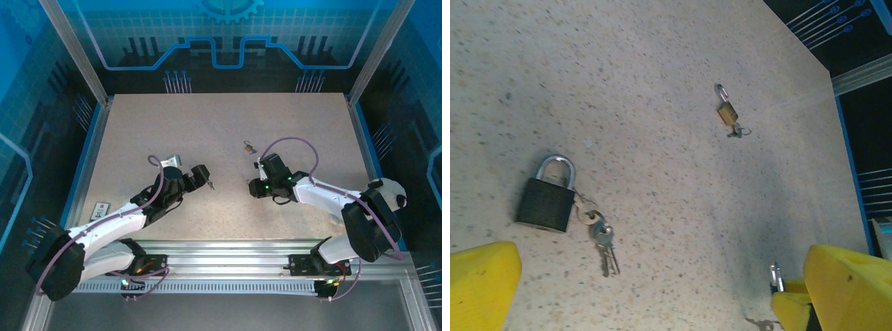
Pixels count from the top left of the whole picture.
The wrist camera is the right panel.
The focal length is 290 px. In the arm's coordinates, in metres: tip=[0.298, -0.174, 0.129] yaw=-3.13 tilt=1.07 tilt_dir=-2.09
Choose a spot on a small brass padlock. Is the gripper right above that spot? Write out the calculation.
Small brass padlock: at (728, 113)
Spot straight below the gripper: (533, 262)
Offset right in the picture ≈ 0.201 m
Offset up in the picture ≈ 0.175 m
Picture right, in the arm's axes = (cos(yaw), sin(yaw)) = (cos(-3.13), sin(-3.13)) = (-1.000, -0.012)
Picture up, in the arm's axes = (-sin(yaw), cos(yaw)) = (0.012, -1.000)
Move = offset right × picture right + offset up × picture up = 0.201 × (-1.000, -0.012) + 0.175 × (0.012, -1.000) = (-0.199, -0.177) m
New position = tip + move = (0.298, -0.174) + (-0.199, -0.177) = (0.099, -0.351) m
Length of the move = √((-0.199)² + (-0.177)²) = 0.266 m
Lined up (within 0.02 m)? 0.266 ≥ 0.02, so no
